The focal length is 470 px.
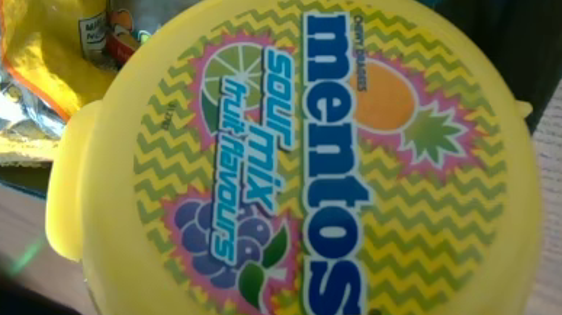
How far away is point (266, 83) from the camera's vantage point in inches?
2.77

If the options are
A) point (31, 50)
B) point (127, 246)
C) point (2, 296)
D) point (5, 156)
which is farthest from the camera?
point (2, 296)

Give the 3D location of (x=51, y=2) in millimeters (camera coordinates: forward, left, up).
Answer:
(127, 62, 42)

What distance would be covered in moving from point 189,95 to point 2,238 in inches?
15.63

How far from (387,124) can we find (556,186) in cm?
13.8

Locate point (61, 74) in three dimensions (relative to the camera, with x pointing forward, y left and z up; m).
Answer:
(0.132, 0.061, 0.023)

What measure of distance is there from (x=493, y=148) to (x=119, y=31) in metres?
0.118

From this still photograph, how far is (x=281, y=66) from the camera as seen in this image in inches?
2.81

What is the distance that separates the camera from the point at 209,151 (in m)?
0.066

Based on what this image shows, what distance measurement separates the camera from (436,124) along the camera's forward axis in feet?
0.221

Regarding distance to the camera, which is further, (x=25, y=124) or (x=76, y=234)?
(x=25, y=124)

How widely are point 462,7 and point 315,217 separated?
0.091 meters

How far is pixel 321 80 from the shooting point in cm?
7.0

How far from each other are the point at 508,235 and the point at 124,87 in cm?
5.9

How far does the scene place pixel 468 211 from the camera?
0.206ft

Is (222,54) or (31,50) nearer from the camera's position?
(222,54)

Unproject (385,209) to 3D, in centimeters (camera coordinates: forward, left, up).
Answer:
(6.3, -1.4, -0.7)

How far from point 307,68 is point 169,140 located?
0.075 ft

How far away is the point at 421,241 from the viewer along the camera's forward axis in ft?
0.201

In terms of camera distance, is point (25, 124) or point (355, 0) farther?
point (25, 124)

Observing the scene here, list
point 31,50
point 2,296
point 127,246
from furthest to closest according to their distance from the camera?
1. point 2,296
2. point 31,50
3. point 127,246

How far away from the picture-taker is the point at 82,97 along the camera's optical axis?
0.134 m

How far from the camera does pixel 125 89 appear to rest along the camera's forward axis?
7.2 centimetres
